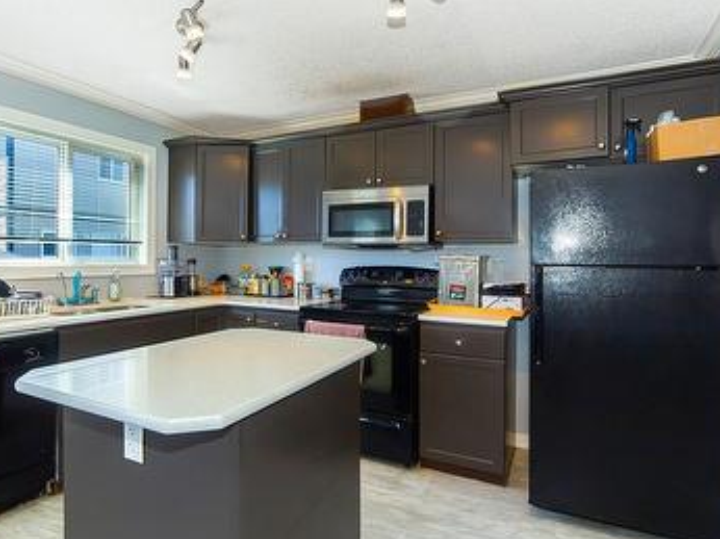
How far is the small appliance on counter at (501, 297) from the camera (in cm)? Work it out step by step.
Endpoints: (481, 293), (527, 297)
True span: about 29.9 cm
Apparent span = sqrt((527 - 481)^2 + (297 - 293)^2) = 46 px
Focal length: about 490 px
Distance = focal length * true span / apparent span = 490 * 29.9 / 46 = 318.5 cm
